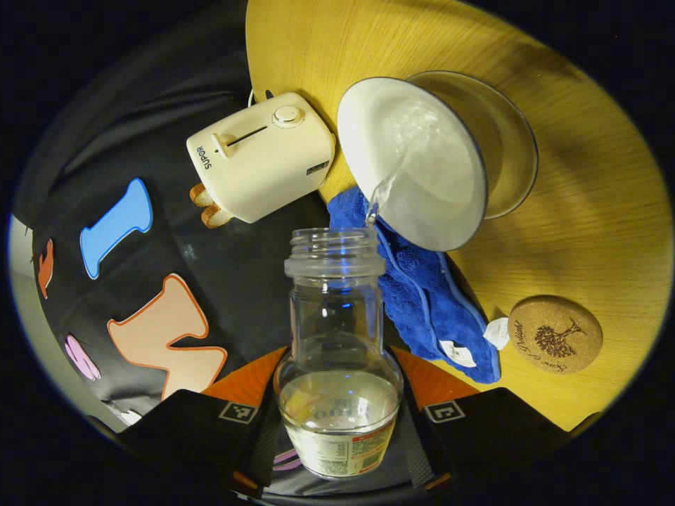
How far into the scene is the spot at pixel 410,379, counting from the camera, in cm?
Looks like 9 cm.

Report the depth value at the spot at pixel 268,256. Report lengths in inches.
Its depth is about 16 in.

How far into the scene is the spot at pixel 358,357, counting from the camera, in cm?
The spot at pixel 358,357 sits about 9 cm away.

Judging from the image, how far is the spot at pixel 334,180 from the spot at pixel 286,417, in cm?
Roughly 35 cm.

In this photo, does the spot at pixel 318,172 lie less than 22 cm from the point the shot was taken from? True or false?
False

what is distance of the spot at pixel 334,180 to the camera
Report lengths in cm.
Approximately 35 cm.

